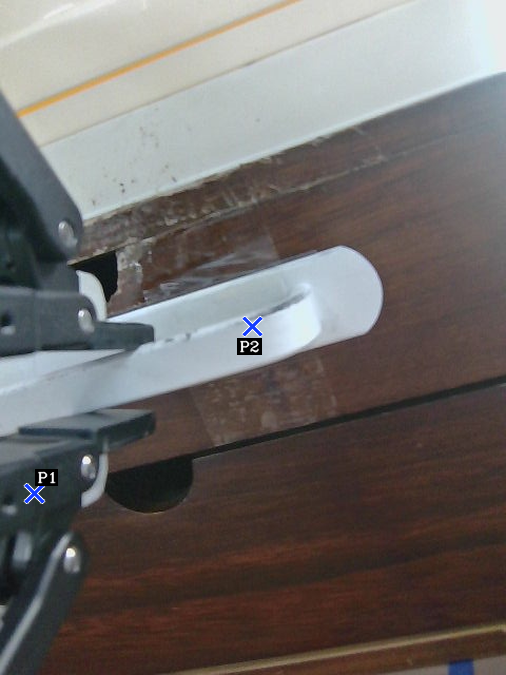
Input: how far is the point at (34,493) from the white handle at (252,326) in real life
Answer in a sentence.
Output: The white handle at (252,326) and the point at (34,493) are 68mm apart.
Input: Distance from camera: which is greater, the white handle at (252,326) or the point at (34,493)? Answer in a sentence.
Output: Of the white handle at (252,326) and the point at (34,493), the one with the larger depth is the white handle at (252,326).
